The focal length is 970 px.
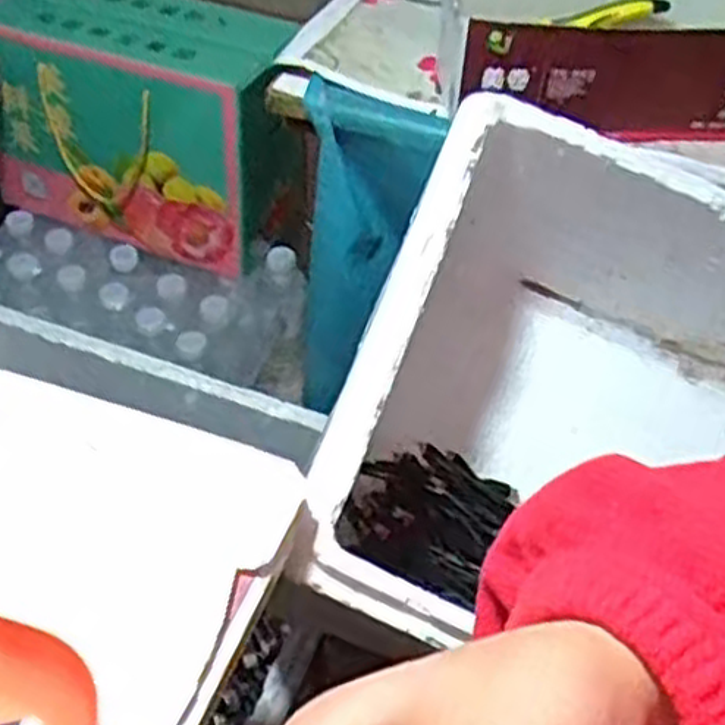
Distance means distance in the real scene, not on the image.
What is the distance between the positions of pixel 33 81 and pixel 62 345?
0.272m

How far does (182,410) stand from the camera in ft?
3.169

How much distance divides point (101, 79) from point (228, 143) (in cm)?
14.2

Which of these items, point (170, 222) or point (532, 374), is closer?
point (532, 374)

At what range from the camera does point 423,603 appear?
0.528m

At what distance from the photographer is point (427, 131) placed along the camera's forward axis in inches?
29.44

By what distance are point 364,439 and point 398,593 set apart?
0.086 metres

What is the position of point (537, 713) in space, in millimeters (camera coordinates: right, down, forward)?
(39, 77, 218)

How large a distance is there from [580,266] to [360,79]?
230mm

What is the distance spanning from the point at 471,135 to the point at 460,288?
19.8 centimetres

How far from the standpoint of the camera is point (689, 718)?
0.231 metres

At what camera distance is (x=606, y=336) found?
82.2cm

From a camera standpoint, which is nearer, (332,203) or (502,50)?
(502,50)

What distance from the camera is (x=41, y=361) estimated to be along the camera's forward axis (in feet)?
3.273

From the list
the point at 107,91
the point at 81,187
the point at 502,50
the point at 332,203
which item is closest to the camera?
the point at 502,50

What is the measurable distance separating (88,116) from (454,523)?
586mm

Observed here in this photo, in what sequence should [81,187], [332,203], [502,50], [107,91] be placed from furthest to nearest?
[81,187], [107,91], [332,203], [502,50]

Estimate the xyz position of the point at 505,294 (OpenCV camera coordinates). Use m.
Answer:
(0.120, -0.057, 0.815)

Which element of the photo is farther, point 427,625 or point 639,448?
point 639,448

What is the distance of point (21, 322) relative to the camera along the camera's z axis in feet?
3.284

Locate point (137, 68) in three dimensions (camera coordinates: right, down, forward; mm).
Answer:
(-217, -284, 929)

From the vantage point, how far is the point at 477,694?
225mm

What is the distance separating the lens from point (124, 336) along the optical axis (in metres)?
1.079
